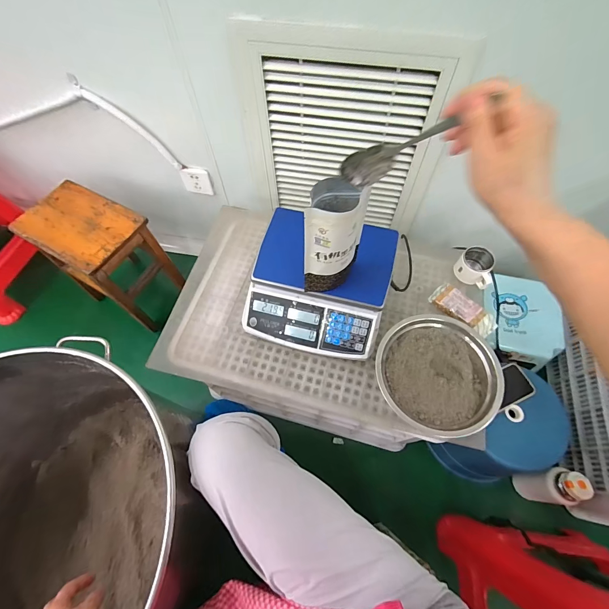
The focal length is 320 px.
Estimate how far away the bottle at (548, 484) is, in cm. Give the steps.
Endpoints: (511, 479), (594, 491)
True size ≈ 20.3 cm
Size in pixels = √((594 - 511)² + (491 - 479)²) = 84 px
Distance from the camera = focal length × true size / size in pixels = 320 × 20.3 / 84 = 77.3 cm
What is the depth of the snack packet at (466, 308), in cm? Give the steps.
Endpoints: (435, 289), (494, 331)
True size ≈ 15.2 cm
Size in pixels = √((494 - 435)² + (331 - 289)²) = 72 px
Distance from the camera = focal length × true size / size in pixels = 320 × 15.2 / 72 = 67.6 cm
